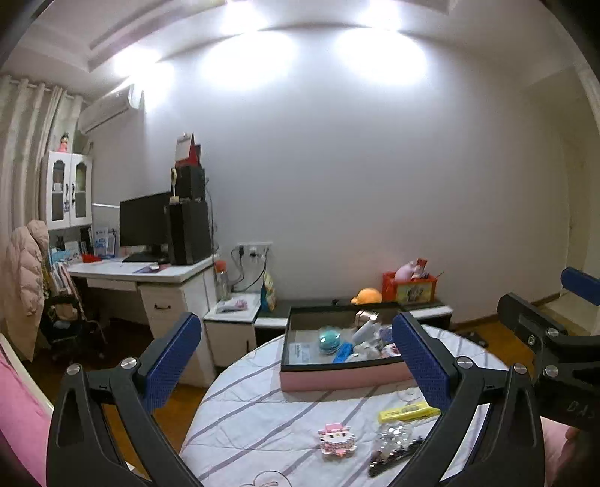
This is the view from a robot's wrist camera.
Input: Looking at this photo, what's the depth of the surface at (144, 214)? Measure in centimeters. Round it.
Output: Its depth is about 136 cm.
Input: What's the z-distance of the surface at (235, 215) from the camera? Measure in centimeters. Round it.
Output: Estimated at 149 cm.
Input: Ranking the surface at (181, 121) and the surface at (380, 425) by distance from the camera, which comes out farther?
Output: The surface at (181, 121), it's more distant.
Input: Find the depth of the surface at (354, 436). Measure in centimeters. Round it.
Output: Close to 21 cm.
Input: Find the distance between the surface at (287, 80) and the camera. Measure in centimeters. Round it.
Output: Close to 132 cm.
Input: the depth at the surface at (279, 302)? Measure in centimeters. Round it.
Output: That's 148 cm.
